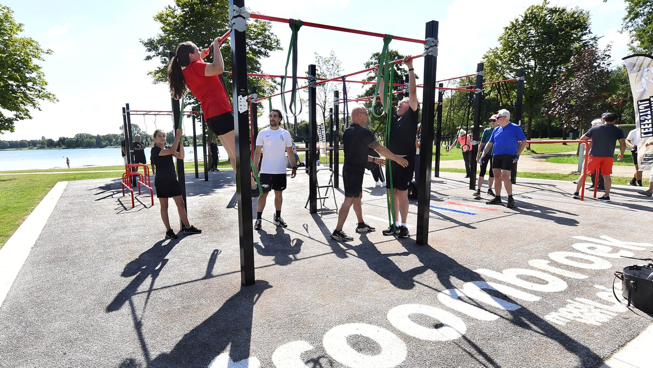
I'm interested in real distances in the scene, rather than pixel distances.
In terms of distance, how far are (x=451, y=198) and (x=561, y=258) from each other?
434cm

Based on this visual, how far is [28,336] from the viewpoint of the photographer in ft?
8.46

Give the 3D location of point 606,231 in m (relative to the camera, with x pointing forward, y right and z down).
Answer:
(5.00, 4.00, 0.67)

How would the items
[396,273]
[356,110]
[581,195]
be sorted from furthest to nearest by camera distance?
[581,195]
[356,110]
[396,273]

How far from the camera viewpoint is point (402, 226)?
4952mm

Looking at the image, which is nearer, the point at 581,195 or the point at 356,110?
the point at 356,110

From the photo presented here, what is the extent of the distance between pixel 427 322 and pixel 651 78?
9824 millimetres

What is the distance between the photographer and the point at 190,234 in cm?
546

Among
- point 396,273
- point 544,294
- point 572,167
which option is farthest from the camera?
point 572,167

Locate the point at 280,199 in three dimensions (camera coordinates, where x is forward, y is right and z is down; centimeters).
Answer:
(588, -76, 25)

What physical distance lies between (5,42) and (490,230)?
2287 centimetres

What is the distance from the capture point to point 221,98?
370 centimetres

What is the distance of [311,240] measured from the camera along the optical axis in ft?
16.4

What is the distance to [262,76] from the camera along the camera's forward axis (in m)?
6.53

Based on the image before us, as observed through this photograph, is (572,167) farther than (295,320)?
Yes

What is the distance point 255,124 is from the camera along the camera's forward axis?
919 centimetres

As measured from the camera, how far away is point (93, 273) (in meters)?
3.85

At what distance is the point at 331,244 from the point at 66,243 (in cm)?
366

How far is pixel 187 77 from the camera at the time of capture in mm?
3726

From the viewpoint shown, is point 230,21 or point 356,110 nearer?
point 230,21

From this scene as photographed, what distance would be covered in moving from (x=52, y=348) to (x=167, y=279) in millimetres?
1228

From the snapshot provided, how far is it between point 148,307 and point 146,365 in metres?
0.89

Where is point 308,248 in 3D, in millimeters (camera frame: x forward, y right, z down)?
(4608, -234, 830)
